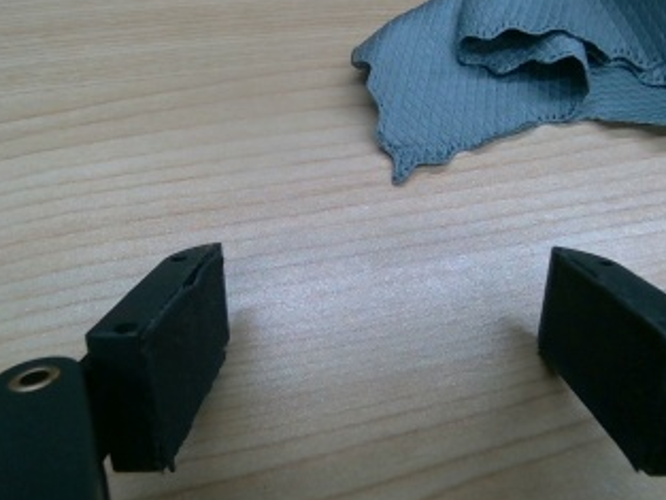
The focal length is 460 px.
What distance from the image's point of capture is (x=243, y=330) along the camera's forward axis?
0.105m

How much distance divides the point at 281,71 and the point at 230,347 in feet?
0.300

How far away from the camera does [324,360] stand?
101mm

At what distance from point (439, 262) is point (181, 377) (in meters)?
0.067

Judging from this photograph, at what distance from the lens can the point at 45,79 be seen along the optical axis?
14.6 centimetres

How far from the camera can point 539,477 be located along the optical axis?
90 millimetres

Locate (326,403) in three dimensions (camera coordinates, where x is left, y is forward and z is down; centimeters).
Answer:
(0.1, 9.7, 3.2)

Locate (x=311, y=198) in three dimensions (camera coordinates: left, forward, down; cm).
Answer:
(0.6, 12.3, -1.4)

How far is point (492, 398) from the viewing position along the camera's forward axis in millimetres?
97

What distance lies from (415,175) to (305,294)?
46 mm

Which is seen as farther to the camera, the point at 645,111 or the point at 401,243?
the point at 645,111

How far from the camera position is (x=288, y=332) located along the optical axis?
105mm

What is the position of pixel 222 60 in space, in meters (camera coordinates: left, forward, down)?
(0.036, 0.150, -0.062)

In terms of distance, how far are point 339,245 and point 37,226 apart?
0.257 ft

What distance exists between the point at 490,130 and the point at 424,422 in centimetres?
8.5

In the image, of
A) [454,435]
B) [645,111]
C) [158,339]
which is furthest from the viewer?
[645,111]

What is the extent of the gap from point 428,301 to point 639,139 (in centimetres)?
8.5

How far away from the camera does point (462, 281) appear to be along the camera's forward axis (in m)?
0.111

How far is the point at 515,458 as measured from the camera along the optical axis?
0.092 m

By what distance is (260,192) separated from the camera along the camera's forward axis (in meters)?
0.124

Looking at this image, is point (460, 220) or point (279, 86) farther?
point (279, 86)

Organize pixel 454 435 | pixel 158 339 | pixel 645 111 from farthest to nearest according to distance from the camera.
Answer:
pixel 645 111 > pixel 454 435 > pixel 158 339

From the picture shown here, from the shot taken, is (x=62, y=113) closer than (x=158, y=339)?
No
